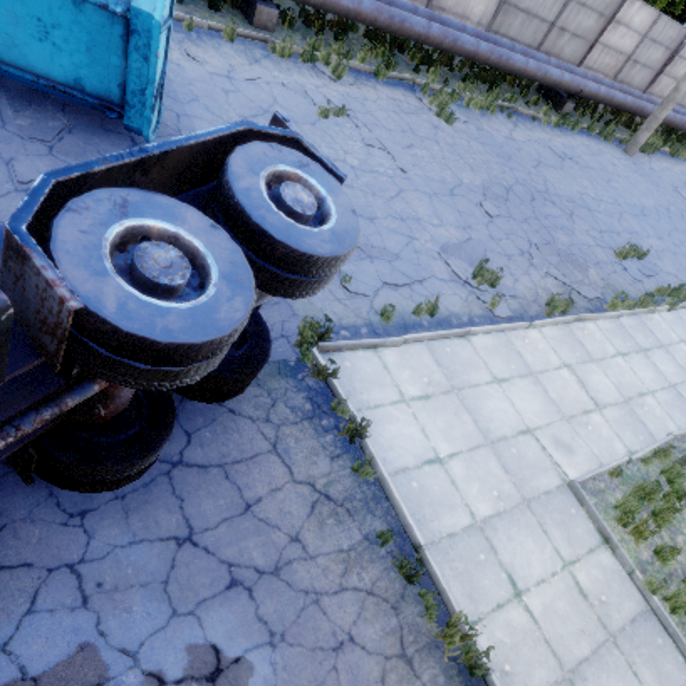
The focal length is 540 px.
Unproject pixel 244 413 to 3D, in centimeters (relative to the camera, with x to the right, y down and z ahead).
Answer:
(-114, 88, 652)

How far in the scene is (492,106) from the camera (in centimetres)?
1720

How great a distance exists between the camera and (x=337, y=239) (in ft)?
16.0

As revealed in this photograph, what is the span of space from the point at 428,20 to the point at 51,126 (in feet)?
38.1

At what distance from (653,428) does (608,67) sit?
2121 centimetres

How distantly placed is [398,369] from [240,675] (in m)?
4.61

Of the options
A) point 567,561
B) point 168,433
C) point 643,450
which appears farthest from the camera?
point 643,450

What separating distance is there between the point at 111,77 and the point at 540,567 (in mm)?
8774

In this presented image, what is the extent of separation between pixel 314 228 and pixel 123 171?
146 centimetres

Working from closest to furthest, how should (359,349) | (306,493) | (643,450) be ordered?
(306,493), (359,349), (643,450)

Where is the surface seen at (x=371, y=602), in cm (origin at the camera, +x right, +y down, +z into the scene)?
(32, 279, 544)

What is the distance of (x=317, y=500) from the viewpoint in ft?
19.9

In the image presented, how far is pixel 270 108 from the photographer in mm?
11810

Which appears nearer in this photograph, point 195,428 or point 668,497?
point 195,428

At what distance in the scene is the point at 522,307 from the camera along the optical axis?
34.7 ft

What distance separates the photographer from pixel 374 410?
731cm

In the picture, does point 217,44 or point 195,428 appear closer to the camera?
point 195,428

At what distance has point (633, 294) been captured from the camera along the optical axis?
1312cm

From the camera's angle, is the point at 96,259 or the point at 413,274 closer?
the point at 96,259

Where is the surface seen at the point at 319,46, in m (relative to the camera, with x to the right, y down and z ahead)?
(-0.45, -7.26, 14.48)

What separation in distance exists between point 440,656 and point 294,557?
188 cm

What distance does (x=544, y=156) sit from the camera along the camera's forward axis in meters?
17.0

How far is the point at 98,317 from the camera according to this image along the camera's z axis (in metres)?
3.33
